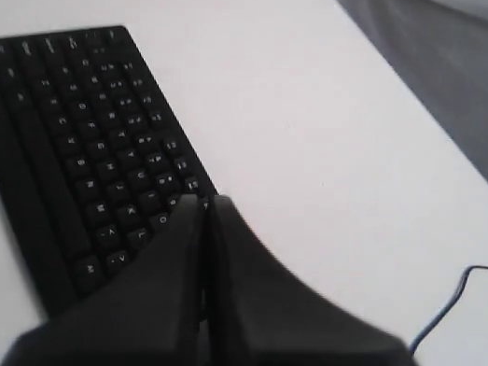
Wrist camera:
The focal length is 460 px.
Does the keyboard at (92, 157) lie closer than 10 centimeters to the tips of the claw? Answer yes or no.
no

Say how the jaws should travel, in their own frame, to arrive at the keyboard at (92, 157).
left 7.8 centimeters / down 6.9 centimeters / forward 21.1 centimeters

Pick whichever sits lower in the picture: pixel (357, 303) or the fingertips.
pixel (357, 303)

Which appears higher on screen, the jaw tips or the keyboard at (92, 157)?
the keyboard at (92, 157)

